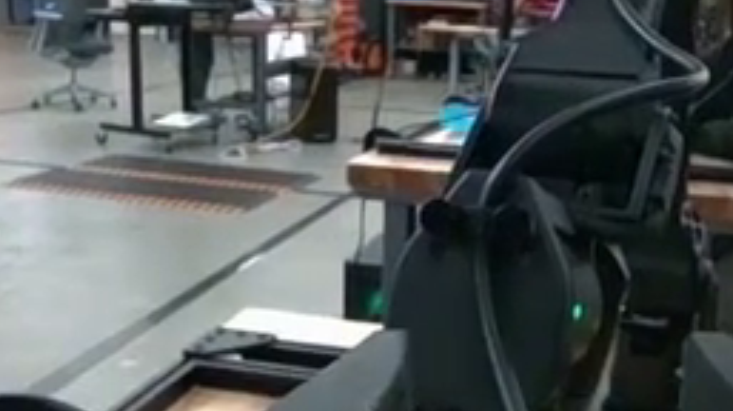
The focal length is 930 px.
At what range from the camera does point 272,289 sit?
11.867ft

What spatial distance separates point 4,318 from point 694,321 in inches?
120.88

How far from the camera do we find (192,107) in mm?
6050

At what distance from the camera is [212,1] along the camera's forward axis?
5.678 meters

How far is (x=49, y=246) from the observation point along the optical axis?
13.606ft

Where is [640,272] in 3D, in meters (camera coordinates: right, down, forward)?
(0.197, 0.048, 0.645)

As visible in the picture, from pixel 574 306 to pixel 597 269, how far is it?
0.021 m

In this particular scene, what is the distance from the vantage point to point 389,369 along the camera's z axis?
91mm

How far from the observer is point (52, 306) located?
135.89 inches

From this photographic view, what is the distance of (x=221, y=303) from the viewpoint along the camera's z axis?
3473 mm

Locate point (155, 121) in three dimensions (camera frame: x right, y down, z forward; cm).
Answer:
(-129.4, -52.5, 599.8)

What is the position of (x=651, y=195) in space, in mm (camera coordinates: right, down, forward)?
(100, -4, 315)

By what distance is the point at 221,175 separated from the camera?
17.512 feet

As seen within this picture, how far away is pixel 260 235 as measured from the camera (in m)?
4.296
